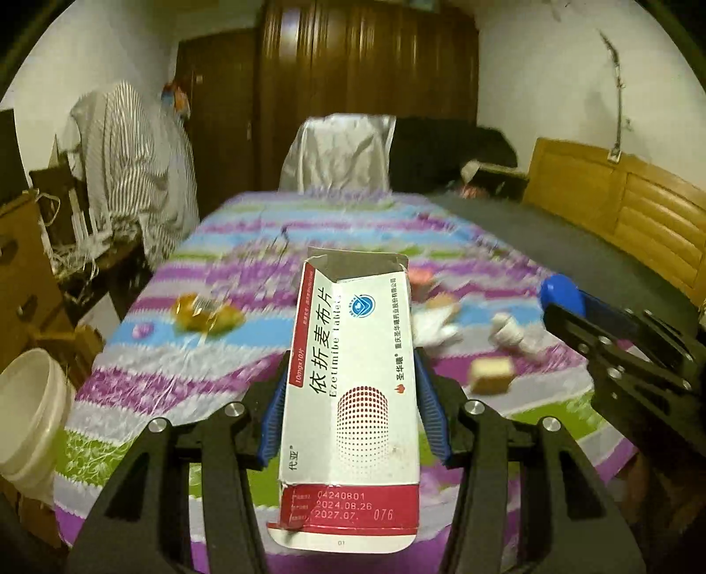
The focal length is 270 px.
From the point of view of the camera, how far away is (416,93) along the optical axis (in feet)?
5.777

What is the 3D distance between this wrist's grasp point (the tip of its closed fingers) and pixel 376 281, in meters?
0.042

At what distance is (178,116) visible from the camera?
61.16 inches

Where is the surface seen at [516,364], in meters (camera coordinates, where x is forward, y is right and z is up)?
(0.302, 0.210, -0.094)

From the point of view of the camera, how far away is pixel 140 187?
94.0cm

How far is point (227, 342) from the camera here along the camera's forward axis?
1.034 feet

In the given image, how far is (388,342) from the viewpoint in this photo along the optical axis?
112 mm

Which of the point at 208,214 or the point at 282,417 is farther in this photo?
the point at 208,214

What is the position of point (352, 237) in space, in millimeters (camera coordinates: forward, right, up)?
(697, -11, 145)

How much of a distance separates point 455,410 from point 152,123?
1.964 m

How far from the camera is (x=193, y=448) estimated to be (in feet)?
0.193

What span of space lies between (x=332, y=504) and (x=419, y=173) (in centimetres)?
187.6

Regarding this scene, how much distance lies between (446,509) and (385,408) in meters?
0.150

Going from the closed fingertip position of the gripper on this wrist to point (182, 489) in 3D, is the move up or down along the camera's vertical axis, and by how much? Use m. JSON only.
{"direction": "down", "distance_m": 0.022}

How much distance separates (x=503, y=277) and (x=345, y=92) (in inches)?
75.42

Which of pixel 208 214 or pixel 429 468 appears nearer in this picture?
pixel 429 468

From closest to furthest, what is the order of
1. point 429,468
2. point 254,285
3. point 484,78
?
1. point 429,468
2. point 254,285
3. point 484,78

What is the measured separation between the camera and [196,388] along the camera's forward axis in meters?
0.244

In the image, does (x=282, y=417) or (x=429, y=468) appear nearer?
(x=282, y=417)

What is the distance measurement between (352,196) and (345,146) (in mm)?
537

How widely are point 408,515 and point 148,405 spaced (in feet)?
0.913

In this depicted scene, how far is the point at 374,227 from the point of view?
0.780 m

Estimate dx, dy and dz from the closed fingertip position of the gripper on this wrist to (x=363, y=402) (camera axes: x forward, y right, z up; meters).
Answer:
(-0.035, 0.003, -0.006)

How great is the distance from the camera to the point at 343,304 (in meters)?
0.127

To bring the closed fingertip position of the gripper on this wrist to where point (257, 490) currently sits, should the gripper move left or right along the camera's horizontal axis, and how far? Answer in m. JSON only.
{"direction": "left", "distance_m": 0.077}

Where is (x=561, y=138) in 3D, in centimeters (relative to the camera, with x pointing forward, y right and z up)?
(117.6, 134.5, 101.2)

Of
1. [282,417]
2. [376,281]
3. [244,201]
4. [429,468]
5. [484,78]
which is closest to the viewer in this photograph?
[282,417]
